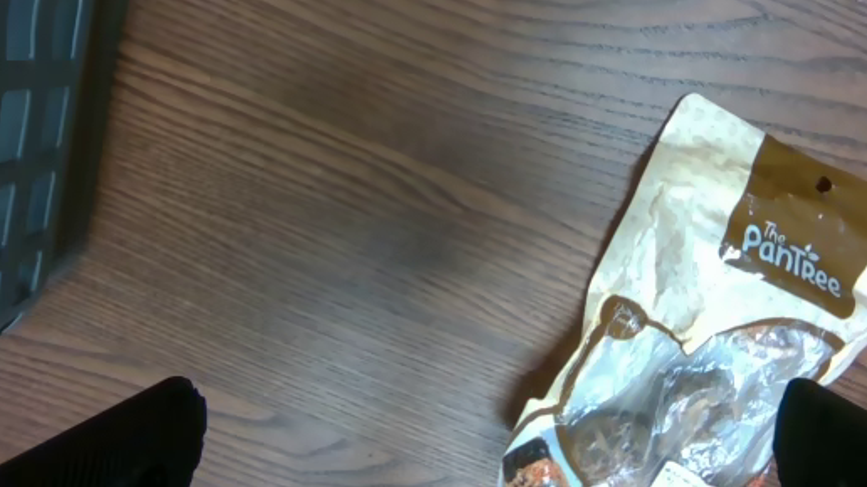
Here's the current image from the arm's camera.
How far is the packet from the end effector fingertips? About 20.2 cm.
